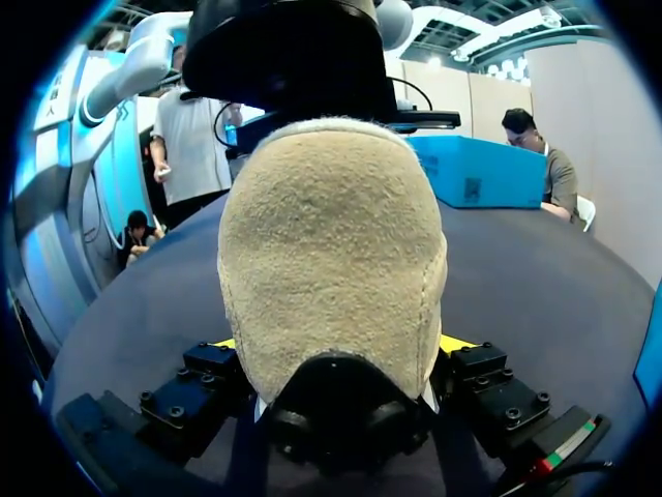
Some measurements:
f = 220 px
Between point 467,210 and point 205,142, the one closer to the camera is point 467,210.
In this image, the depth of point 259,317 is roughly six centimetres.
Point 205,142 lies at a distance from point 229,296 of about one hundred twenty centimetres.
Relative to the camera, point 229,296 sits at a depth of six centimetres.
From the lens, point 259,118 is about ten centimetres away.
